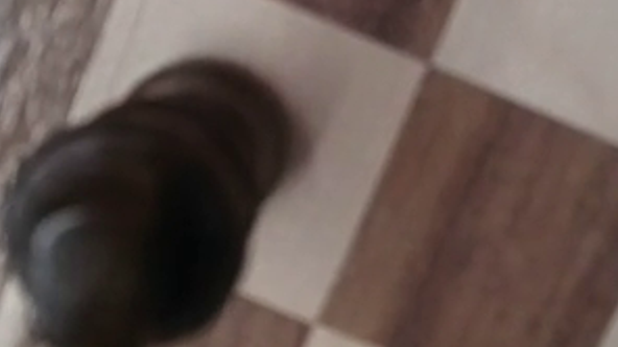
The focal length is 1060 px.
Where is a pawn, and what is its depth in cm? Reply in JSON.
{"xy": [130, 214], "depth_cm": 5.9}
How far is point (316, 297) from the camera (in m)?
0.113
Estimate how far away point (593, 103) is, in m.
0.110
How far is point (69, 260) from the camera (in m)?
0.058
